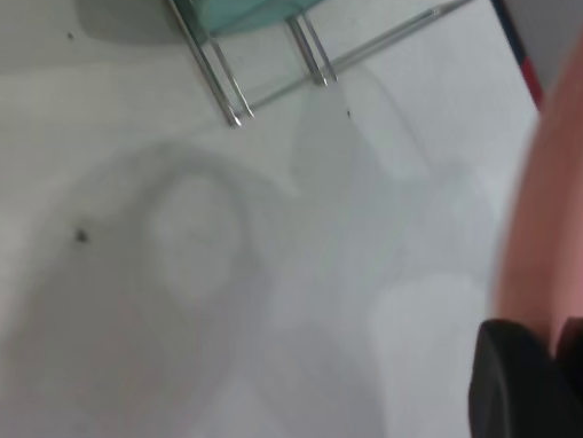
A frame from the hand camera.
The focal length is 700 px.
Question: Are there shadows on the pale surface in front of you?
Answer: Yes, there are.

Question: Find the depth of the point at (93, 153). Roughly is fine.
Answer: 255 mm

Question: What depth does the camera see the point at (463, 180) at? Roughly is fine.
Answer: 487 mm

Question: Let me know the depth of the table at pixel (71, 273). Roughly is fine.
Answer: 237 mm

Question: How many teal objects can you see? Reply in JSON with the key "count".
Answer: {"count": 1}

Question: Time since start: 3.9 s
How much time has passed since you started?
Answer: 3.9 s

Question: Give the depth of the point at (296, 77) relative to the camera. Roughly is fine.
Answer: 363 mm

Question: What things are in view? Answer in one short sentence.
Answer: I can see a metal wire frame, part of a teal object, a blurry pink object and a dark gripper tip on a pale surface.

